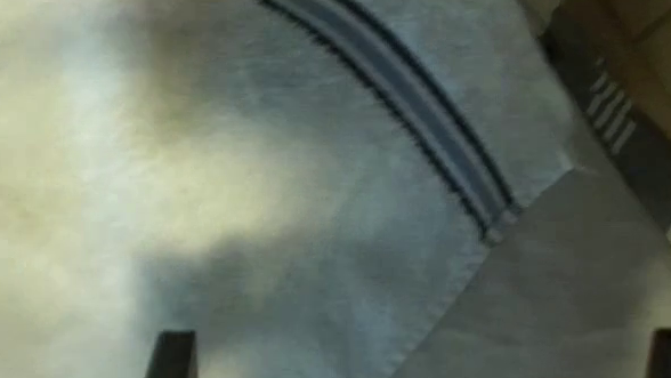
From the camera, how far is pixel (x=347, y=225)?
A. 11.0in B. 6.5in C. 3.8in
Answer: A.
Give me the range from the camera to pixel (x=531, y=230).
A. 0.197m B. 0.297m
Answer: B.
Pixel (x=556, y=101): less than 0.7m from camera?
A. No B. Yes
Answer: B.
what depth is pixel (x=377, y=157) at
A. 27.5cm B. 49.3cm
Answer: A.
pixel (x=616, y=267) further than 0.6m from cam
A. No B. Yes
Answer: A.
